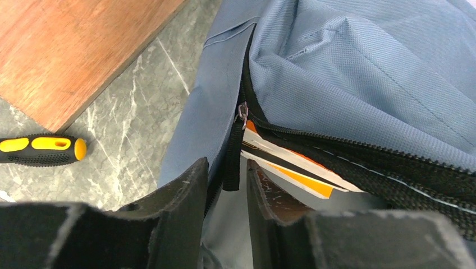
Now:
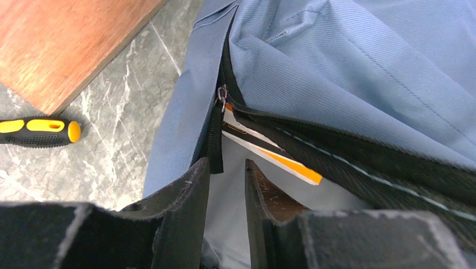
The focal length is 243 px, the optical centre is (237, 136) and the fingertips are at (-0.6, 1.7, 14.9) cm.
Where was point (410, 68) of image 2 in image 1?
[424, 84]
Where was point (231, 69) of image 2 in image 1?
[251, 87]
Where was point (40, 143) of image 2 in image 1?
[44, 162]
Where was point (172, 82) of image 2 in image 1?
[179, 97]
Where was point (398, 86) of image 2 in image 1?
[413, 101]
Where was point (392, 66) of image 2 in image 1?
[407, 82]
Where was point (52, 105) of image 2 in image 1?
[57, 122]
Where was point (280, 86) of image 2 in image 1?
[305, 104]
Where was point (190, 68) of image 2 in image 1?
[202, 84]
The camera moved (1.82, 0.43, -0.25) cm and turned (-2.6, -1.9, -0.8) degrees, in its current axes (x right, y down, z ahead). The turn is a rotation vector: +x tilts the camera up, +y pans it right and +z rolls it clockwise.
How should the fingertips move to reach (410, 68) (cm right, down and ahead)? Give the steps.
Match in image 1: (424, 84)
Lens distortion: small
With the camera's turn undone = (424, 84) rotated by (2.6, 1.9, 0.8) degrees = (440, 74)
Shift in x = 440 - 410 = 30 px
Pixels from centre = 440 - 237 = 203 px
Depth = (focal length * move right - pixels from centre * move ahead) / shift = (243 * 1.82 - 203 * (-0.25)) / 30 = (442.26 - (-50.75)) / 30 = 493.01 / 30 = 16.4 cm
Right of the camera ≈ 11.9 cm
Down from the camera ≈ -4.6 cm
Offset = (right, down, depth) - fingertips = (11.9, -4.6, 16.4) - (-0.6, 1.7, 14.9) = (12.5, -6.3, 1.5) cm
Between the fingers? no
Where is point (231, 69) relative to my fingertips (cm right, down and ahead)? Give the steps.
Match in image 1: (251, 87)
Lens distortion: small
With the camera's turn undone = (251, 87) rotated by (2.6, 1.9, 0.8) degrees = (260, 76)
Shift in x = 260 - 231 = 29 px
Pixels from centre = 260 - 237 = 23 px
Depth = (focal length * move right - pixels from centre * move ahead) / shift = (243 * 1.82 - 23 * (-0.25)) / 29 = (442.26 - (-5.75)) / 29 = 448.01 / 29 = 15.4 cm
Right of the camera = (x - centre x) * depth / focal length = (231 - 237) * 15.4 / 243 = -0.4 cm
Down from the camera = (y - centre y) * depth / focal length = (69 - 136) * 15.4 / 243 = -4.2 cm
Offset = (right, down, depth) - fingertips = (-0.4, -4.2, 15.4) - (-0.6, 1.7, 14.9) = (0.2, -5.9, 0.5) cm
Between the fingers? no
